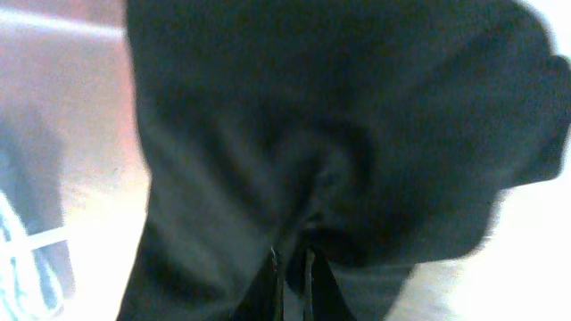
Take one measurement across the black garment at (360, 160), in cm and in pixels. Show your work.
Physical span: about 21.1 cm
Edges: (146, 160), (563, 160)
Span in the image = 563 - 146 = 417 px
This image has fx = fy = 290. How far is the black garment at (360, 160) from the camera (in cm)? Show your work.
Depth = focal length * physical span / span in the image = 290 * 21.1 / 417 = 14.7 cm
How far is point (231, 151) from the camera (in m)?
0.164
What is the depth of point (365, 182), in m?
0.148
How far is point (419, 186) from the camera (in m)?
0.139
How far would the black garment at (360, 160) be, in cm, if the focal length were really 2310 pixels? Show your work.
Depth = focal length * physical span / span in the image = 2310 * 21.1 / 417 = 116.9 cm
